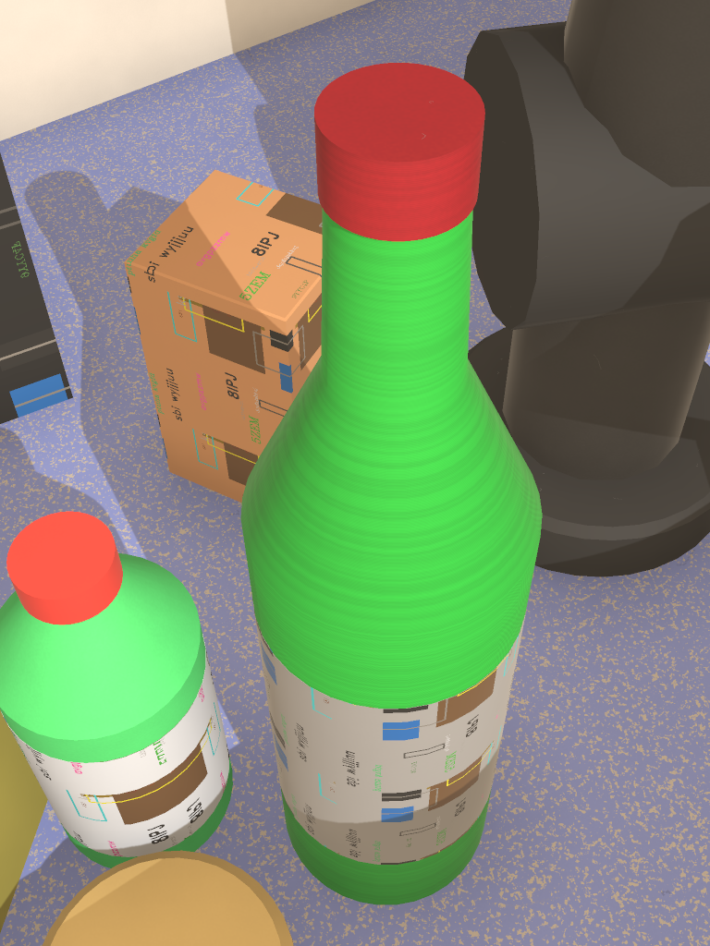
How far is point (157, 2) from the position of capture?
709 mm

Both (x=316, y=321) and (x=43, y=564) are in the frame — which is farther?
(x=316, y=321)

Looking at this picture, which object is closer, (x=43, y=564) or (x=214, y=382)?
(x=43, y=564)

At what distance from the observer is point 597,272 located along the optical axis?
376mm

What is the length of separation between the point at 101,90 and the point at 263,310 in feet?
1.235

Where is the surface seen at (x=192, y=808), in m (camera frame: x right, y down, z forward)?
(-0.057, 0.117, 0.403)

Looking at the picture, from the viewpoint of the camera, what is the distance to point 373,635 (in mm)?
269

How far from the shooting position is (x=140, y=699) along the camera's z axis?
0.340m

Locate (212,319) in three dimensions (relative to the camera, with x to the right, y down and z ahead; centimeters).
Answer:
(-5.4, -5.8, 43.9)

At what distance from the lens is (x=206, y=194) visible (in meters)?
0.464

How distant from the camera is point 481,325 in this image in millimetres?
599

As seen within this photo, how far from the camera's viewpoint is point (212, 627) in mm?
487

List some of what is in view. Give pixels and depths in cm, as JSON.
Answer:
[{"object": "box", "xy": [227, 322], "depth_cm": 43.5}]

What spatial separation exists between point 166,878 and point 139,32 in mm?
529

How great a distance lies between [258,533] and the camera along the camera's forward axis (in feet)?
0.916

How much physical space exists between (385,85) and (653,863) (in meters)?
0.319

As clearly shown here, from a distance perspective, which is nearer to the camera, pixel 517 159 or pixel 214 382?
pixel 517 159

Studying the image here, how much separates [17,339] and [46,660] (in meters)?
0.236
